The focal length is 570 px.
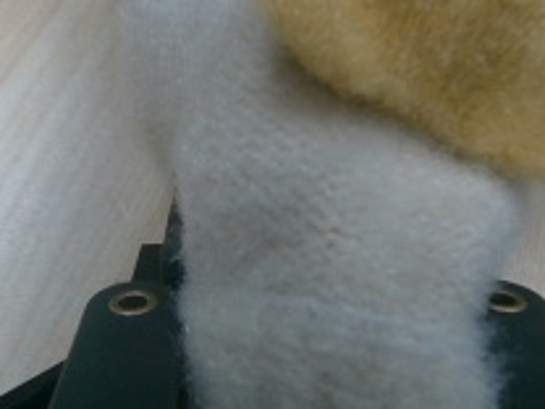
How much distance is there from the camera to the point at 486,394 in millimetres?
63

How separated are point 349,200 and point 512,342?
29 mm

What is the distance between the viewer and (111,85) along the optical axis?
5.98 inches

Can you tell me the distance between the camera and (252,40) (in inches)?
2.67

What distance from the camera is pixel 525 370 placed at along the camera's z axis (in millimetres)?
66

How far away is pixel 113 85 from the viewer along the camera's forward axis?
0.498 ft

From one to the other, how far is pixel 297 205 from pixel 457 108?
0.02 meters

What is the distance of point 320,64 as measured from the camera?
0.06m

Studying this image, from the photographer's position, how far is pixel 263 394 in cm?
6.3

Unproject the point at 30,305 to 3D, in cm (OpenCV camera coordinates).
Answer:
(-5.4, 2.2, 12.2)

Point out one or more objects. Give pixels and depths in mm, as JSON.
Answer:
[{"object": "cream knit", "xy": [328, 344], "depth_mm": 63}]

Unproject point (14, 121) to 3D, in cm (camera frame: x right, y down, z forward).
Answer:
(-6.6, -2.1, 14.2)

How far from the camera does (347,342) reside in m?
0.06

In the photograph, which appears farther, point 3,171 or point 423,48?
point 3,171

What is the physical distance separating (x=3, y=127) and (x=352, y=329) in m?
0.11

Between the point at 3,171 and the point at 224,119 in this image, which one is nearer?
the point at 224,119

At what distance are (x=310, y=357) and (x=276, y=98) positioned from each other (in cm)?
3.0
